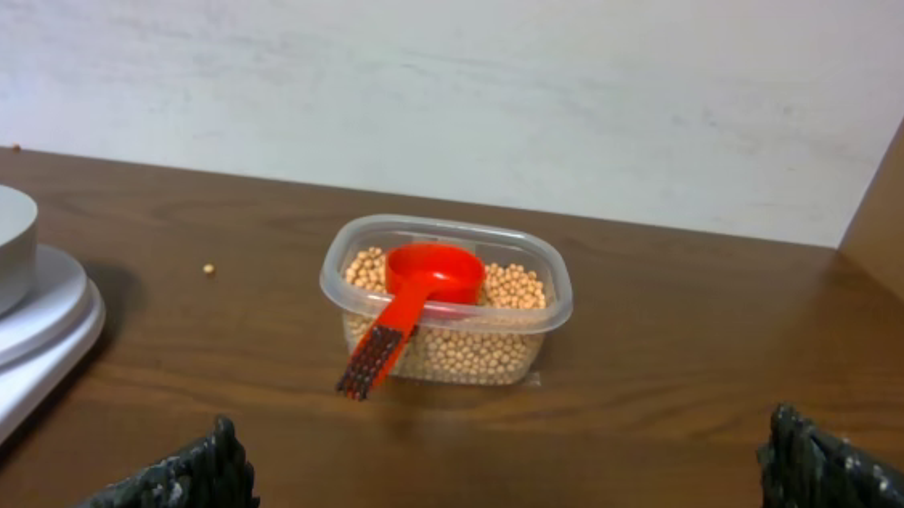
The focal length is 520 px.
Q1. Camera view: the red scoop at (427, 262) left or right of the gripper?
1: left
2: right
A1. 1

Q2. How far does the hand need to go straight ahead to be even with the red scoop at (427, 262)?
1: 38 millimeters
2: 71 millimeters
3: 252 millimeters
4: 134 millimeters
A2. 3

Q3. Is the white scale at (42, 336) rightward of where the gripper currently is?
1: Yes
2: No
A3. 2

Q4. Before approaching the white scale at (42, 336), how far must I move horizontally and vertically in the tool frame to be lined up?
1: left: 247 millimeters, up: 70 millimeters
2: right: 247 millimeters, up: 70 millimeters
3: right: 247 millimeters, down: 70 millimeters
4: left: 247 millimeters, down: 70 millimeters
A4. 4

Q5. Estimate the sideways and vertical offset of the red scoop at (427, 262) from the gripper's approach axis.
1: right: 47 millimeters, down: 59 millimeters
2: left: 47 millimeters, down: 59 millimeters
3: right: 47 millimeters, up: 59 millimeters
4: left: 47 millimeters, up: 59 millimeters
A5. 2

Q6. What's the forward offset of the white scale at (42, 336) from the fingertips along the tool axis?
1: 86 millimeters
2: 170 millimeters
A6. 2

